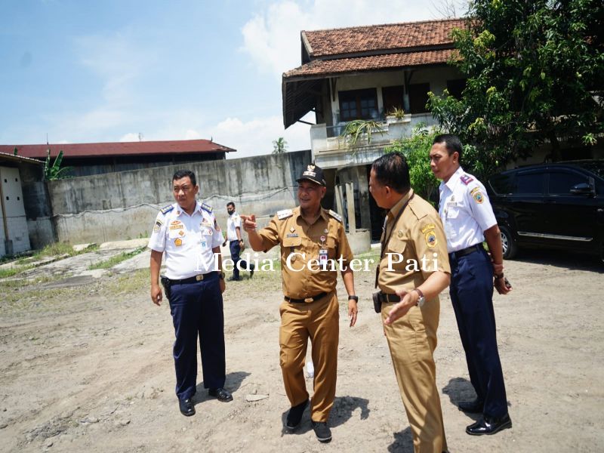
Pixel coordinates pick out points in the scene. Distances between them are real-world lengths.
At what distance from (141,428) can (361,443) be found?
1.68 meters

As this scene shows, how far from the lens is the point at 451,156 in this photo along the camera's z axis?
283cm

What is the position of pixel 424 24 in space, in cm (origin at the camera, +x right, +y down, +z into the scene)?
(511, -842, 1686)

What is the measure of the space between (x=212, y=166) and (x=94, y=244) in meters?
6.09

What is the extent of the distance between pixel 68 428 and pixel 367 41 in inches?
594

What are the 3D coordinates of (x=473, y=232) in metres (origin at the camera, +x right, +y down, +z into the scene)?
(1.14, 0.04, 2.68)

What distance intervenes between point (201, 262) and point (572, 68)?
30.1 ft

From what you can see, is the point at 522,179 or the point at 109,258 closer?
the point at 522,179

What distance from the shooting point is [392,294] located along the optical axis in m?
2.26

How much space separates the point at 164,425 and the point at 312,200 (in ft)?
6.79

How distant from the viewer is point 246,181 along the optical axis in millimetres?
16359

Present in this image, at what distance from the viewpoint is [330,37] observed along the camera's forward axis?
1606 centimetres

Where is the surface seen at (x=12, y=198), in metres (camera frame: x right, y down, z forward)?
(-12.28, -1.17, 17.16)

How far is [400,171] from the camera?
224 centimetres

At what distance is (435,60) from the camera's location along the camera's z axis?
1283 cm

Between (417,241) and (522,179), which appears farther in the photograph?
(522,179)

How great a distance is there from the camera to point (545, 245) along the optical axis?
7.14 metres

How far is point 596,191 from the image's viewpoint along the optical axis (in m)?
6.35

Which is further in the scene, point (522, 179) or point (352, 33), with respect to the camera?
point (352, 33)

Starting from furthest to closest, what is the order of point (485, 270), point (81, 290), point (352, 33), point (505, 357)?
1. point (352, 33)
2. point (81, 290)
3. point (505, 357)
4. point (485, 270)

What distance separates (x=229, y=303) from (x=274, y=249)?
5836 mm

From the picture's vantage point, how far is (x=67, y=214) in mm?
17625

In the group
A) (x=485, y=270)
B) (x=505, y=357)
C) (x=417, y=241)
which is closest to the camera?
(x=417, y=241)
